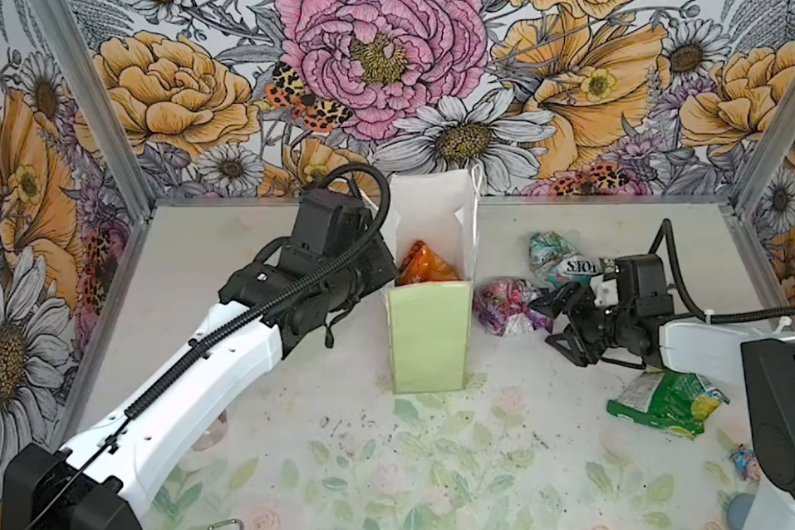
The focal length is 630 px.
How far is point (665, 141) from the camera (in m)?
1.177
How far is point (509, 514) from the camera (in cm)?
86.0
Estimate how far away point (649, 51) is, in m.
1.030
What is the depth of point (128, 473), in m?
0.433
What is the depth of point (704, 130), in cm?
116.0
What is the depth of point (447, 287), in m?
0.775
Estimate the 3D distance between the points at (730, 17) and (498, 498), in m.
0.815
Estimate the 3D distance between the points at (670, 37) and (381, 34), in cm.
46.5
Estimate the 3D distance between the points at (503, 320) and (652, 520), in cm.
34.8
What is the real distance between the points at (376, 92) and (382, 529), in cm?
69.2
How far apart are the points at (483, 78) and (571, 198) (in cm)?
35.2
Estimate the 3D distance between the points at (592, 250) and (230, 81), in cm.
69.3
